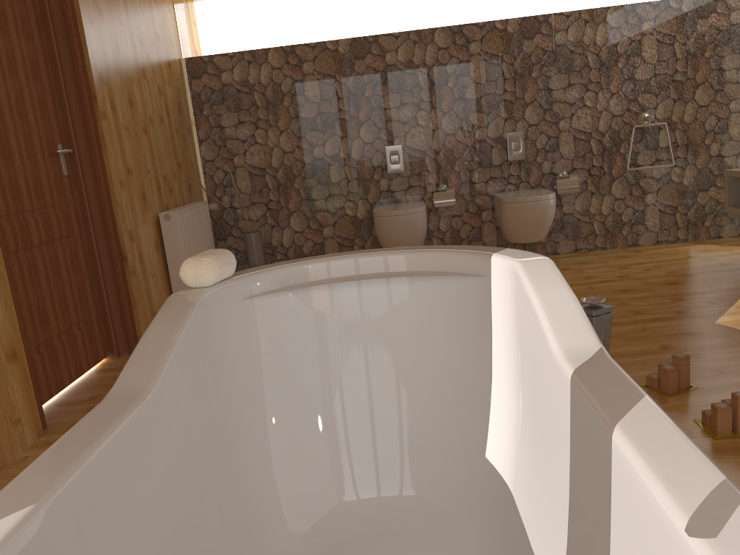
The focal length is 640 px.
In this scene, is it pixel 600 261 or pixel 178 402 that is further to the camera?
pixel 600 261

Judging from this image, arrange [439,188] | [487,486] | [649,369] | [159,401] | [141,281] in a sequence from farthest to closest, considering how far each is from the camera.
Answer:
[439,188], [141,281], [649,369], [487,486], [159,401]

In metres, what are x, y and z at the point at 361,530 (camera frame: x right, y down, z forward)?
(-0.02, 0.63, 1.58)

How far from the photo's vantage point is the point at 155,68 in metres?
4.09

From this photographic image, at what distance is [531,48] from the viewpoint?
4.51 meters

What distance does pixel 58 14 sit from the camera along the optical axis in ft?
10.1

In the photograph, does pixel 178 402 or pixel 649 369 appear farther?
pixel 649 369

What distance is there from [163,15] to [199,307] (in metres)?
3.60

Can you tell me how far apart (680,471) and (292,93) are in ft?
14.2

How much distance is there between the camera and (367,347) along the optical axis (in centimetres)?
171

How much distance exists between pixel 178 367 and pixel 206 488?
256mm

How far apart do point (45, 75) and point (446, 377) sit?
101 inches

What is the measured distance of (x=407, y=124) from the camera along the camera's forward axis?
15.3ft

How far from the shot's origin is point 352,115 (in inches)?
183

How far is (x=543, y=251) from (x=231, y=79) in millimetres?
2621

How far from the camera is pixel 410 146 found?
4.68 meters

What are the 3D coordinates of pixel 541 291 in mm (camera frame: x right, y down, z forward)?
(340, 28, 1270)

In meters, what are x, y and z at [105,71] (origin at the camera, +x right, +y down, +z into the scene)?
(-1.39, -1.09, 3.37)

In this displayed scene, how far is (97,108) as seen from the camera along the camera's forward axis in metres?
3.25

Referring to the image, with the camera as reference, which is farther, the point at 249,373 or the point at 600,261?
the point at 600,261

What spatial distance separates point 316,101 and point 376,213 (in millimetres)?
984

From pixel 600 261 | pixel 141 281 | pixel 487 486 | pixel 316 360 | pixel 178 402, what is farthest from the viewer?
pixel 600 261

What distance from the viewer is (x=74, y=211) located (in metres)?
3.21
